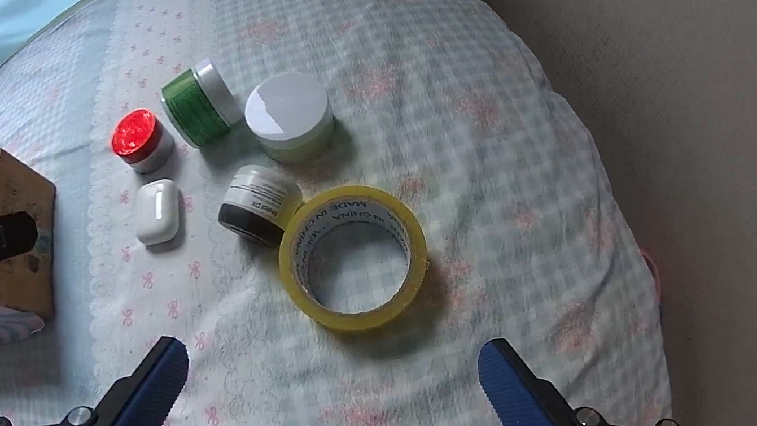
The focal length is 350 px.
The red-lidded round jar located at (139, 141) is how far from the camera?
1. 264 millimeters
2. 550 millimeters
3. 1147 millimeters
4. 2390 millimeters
1.
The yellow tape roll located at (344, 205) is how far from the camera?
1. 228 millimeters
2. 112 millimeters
1.
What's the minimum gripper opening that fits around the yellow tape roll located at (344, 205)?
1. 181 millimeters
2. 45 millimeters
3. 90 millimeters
3.
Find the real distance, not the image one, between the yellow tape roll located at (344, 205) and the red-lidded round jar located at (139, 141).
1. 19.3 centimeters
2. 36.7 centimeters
1.
